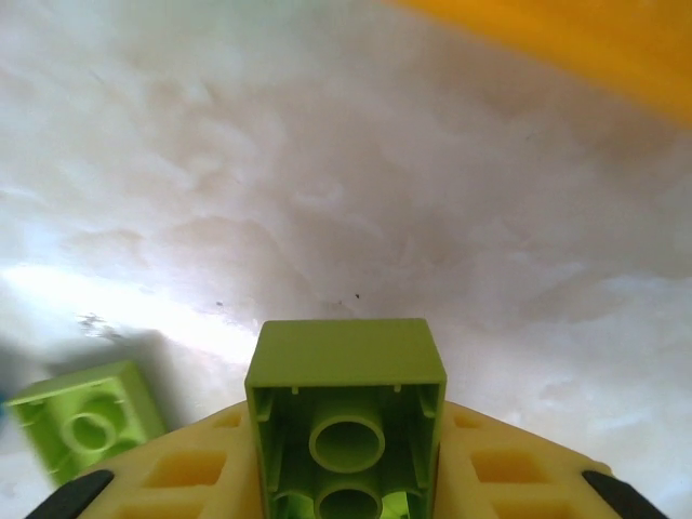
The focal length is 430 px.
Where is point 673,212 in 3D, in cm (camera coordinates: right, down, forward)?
(8.8, -1.4, 11.4)

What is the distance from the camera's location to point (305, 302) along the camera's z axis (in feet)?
0.39

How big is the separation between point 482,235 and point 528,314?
0.03 metres

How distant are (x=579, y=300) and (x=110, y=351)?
13.6 cm

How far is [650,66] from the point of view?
0.10 m

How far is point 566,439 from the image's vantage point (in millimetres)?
134

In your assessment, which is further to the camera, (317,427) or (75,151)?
(75,151)

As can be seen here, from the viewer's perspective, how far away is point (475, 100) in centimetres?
10.5

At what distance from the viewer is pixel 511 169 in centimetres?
11.0

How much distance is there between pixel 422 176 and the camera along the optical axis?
0.361 feet

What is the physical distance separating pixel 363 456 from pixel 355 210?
0.06 metres

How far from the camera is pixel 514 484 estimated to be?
6.0 centimetres

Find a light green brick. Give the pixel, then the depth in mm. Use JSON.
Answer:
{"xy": [346, 369], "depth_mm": 71}

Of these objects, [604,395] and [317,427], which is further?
[604,395]

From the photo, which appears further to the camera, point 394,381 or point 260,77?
point 260,77

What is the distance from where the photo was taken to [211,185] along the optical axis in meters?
0.11

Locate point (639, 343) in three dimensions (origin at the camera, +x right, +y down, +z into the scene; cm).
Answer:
(8.7, 2.3, 12.5)
